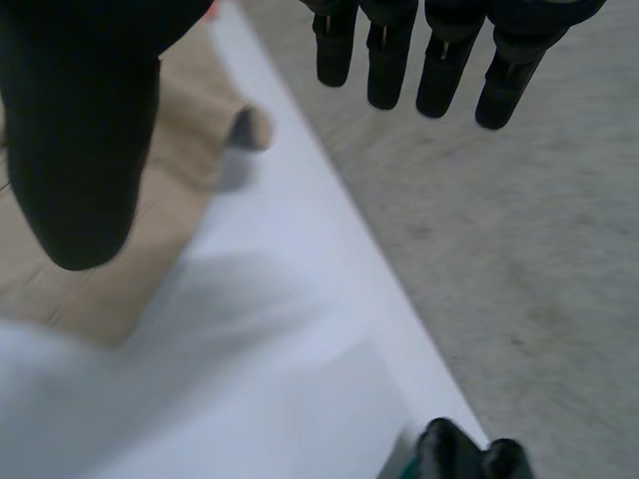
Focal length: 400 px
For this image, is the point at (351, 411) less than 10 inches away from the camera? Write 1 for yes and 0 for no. 0
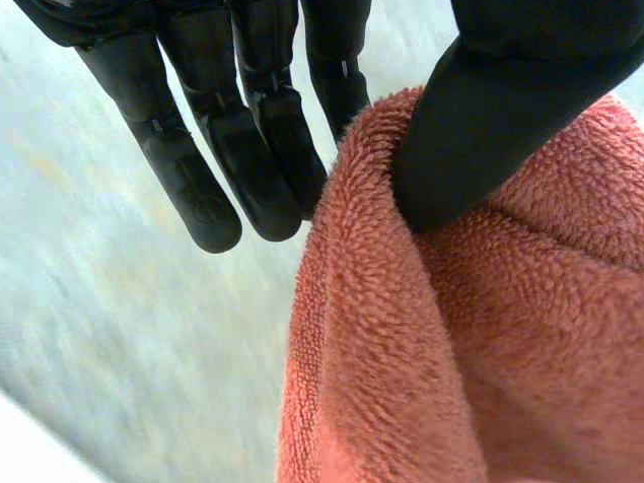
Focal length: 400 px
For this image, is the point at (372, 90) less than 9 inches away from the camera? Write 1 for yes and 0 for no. 0
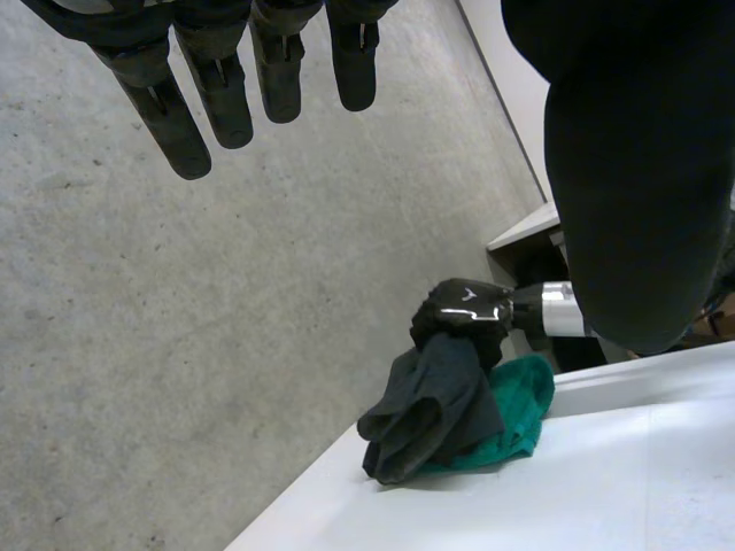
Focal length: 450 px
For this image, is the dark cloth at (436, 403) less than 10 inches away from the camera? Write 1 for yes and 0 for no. 0
